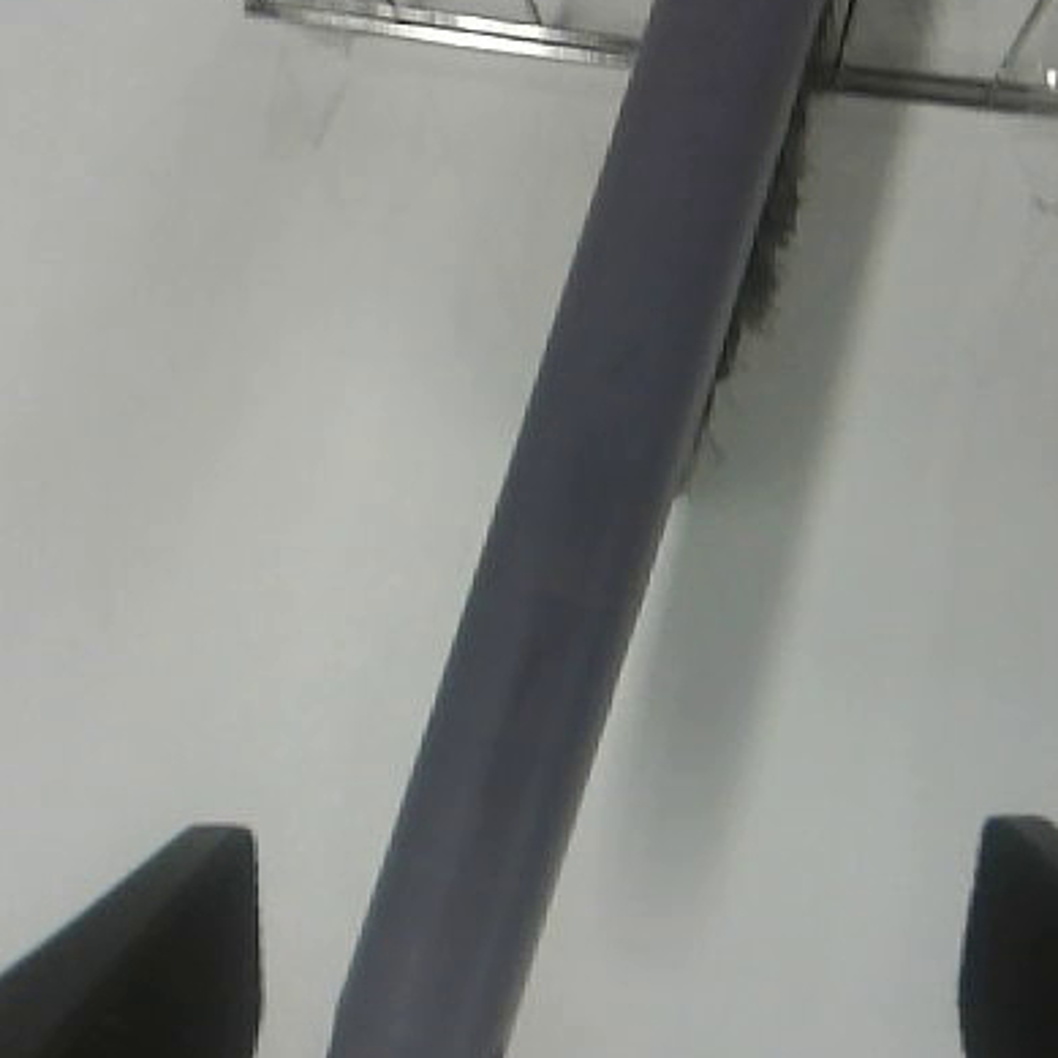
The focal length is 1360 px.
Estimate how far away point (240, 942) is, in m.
0.114
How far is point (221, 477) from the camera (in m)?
0.358
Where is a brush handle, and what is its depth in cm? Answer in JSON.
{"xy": [626, 368], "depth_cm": 21.4}
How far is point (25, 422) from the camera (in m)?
0.362
